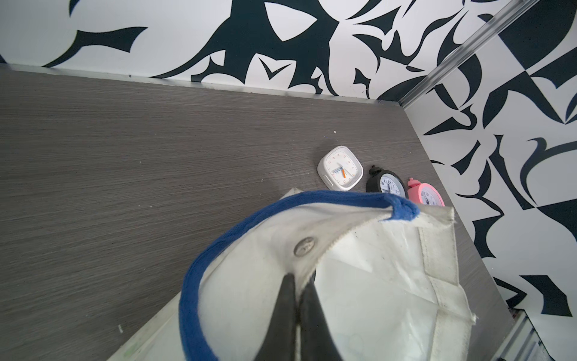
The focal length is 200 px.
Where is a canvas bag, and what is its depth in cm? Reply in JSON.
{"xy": [417, 290], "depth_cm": 22.1}
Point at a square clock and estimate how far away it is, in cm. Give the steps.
Location: (339, 168)
Edge pixels: (327, 154), (353, 186)
Apparent span = √((353 − 327)² + (186 − 154)²) = 41 px
True span ≈ 8.9 cm
Distance = focal length × true span / apparent span = 200 × 8.9 / 41 = 43.4 cm
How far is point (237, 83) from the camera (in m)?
0.50
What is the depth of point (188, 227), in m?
0.32
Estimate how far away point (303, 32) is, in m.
0.44
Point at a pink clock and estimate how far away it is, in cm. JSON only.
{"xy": [423, 194], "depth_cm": 55.7}
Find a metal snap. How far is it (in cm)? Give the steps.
Location: (303, 247)
Edge pixels: (295, 256), (313, 237)
Apparent span = √((313 − 295)² + (256 − 237)²) = 26 px
True span ≈ 1.3 cm
Distance = focal length × true span / apparent span = 200 × 1.3 / 26 = 10.0 cm
